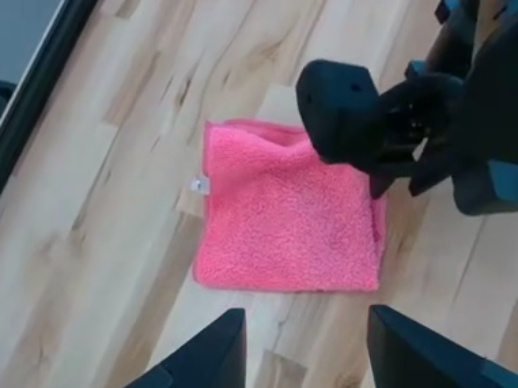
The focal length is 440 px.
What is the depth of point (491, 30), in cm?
15.1
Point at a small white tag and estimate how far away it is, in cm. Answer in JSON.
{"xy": [200, 185], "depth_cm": 41.4}
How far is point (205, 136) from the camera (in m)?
0.411
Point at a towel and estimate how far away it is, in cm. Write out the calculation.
Pixel: (294, 230)
Edge pixels: (206, 201), (383, 216)
Size in the image = sqrt((383 - 206)**2 + (216 - 201)**2) = 178 px
Real size ~ 15.6 cm
Distance = focal length * real size / size in the image = 440 * 15.6 / 178 = 38.6 cm
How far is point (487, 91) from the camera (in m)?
0.158
